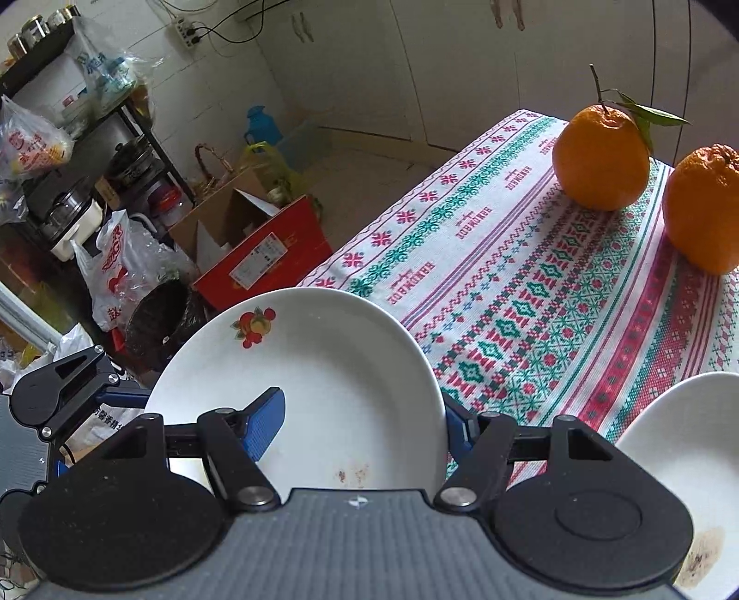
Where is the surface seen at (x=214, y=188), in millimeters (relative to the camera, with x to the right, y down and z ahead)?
(-509, -456, 1087)

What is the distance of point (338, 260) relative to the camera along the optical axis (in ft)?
0.828

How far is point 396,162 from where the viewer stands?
4.255 feet

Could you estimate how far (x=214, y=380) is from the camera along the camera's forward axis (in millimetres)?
182

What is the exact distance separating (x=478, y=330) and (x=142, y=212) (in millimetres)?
1447

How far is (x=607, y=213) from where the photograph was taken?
20.4 cm

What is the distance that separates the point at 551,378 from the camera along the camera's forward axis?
160mm

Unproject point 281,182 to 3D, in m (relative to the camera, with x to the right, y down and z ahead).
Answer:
(-0.257, -0.458, 1.088)

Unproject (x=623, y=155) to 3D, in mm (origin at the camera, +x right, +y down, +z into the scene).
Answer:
(176, -107, 157)

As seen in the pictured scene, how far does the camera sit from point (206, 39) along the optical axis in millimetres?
1032

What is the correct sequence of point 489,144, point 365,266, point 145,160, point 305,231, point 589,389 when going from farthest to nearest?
point 145,160
point 305,231
point 489,144
point 365,266
point 589,389

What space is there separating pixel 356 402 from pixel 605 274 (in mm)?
177

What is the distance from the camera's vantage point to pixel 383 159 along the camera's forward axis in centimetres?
133.9

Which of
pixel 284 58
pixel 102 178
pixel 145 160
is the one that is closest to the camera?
pixel 102 178

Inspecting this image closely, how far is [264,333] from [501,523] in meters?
0.157

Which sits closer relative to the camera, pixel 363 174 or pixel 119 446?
pixel 119 446

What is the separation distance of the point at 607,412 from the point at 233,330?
0.209m

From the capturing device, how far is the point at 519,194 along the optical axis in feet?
0.784

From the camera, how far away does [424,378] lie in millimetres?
131

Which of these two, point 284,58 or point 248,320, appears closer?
point 248,320

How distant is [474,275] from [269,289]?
2.087ft

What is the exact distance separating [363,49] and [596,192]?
44.43 inches

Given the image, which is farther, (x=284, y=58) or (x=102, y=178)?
(x=284, y=58)
